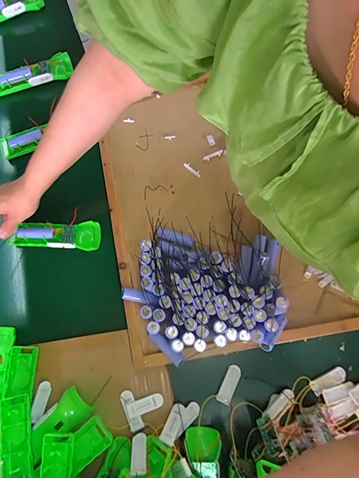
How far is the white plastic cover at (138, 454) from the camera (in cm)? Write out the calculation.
Opposite edges: (138, 433), (138, 475)
True span ≈ 5.9 cm
Span in the image = 475 - 433 = 42 px
Focal length ≈ 300 px
Depth = focal length × true span / span in the image = 300 × 5.9 / 42 = 42.1 cm
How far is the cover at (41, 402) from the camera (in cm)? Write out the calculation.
Opposite edges: (47, 380), (32, 424)
True span ≈ 7.2 cm
Span in the image = √((47 - 32)² + (424 - 380)²) = 46 px
Depth = focal length × true span / span in the image = 300 × 7.2 / 46 = 47.0 cm
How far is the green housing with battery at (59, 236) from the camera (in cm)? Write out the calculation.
Opposite edges: (6, 240), (101, 239)
True span ≈ 16.7 cm
Span in the image = √((101 - 6)² + (240 - 239)²) = 95 px
Depth = focal length × true span / span in the image = 300 × 16.7 / 95 = 52.7 cm
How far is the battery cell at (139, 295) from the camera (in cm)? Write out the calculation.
Opposite edges: (121, 293), (158, 300)
True span ≈ 6.0 cm
Span in the image = √((158 - 121)² + (300 - 293)²) = 38 px
Depth = focal length × true span / span in the image = 300 × 6.0 / 38 = 47.4 cm
